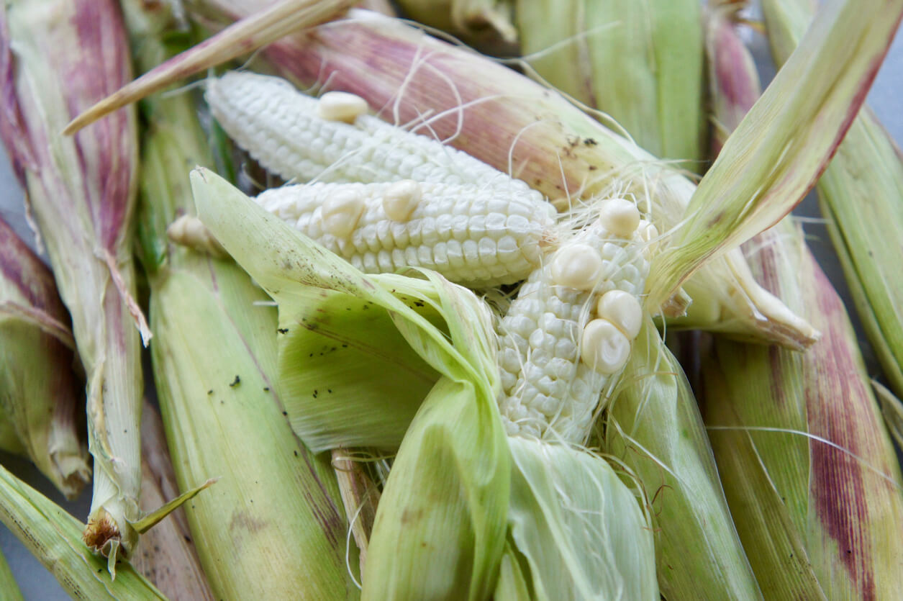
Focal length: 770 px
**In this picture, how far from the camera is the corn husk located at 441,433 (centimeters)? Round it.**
23 cm

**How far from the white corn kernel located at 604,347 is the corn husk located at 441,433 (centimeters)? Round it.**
6 cm

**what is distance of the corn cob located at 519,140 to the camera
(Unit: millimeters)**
323 mm

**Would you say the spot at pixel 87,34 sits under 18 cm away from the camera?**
No

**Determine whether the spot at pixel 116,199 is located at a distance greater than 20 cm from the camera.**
Yes

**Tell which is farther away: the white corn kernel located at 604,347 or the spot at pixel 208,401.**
The spot at pixel 208,401

